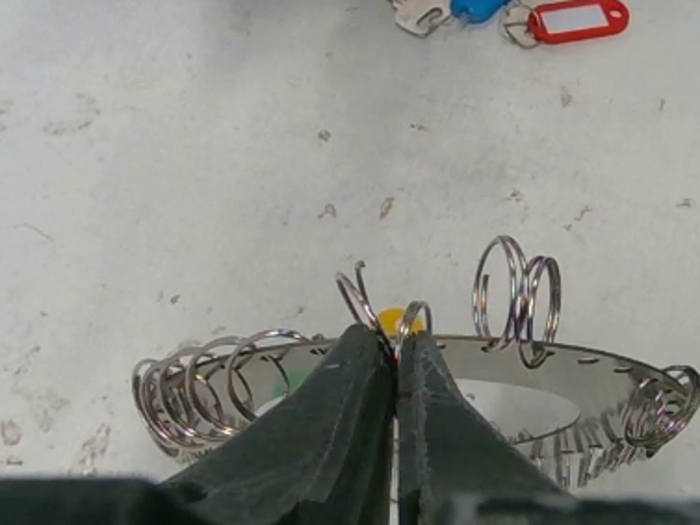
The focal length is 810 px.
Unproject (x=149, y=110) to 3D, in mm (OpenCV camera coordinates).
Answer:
(-88, -68, 365)

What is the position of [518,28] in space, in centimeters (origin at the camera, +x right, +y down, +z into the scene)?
(8.0, -10.9, 36.9)

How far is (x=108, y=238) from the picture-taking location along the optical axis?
34.0 cm

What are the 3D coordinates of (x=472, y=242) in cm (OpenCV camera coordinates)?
(5.1, -0.8, 32.6)

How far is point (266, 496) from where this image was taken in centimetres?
7.4

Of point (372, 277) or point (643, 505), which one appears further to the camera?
point (372, 277)

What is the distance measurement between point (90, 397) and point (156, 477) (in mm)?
41

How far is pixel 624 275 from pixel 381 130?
0.12 meters

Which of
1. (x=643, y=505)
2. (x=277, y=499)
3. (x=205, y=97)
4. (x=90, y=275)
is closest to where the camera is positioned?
(x=643, y=505)

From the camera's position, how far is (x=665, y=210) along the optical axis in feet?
1.07

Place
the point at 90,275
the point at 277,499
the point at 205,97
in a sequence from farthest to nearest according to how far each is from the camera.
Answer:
the point at 205,97
the point at 90,275
the point at 277,499

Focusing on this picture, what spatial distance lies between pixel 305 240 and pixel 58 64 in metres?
0.15

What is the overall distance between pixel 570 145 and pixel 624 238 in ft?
0.16

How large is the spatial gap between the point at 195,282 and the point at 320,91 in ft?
0.34

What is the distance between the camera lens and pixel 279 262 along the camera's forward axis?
329 mm

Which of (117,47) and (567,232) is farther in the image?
(117,47)

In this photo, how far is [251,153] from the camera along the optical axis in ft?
1.15

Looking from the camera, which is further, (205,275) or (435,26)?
(435,26)

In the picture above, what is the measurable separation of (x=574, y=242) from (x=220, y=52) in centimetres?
18.3

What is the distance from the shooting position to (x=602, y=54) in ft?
1.18

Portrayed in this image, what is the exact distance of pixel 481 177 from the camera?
1.111 feet

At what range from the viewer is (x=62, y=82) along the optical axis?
375mm

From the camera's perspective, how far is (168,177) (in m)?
0.35
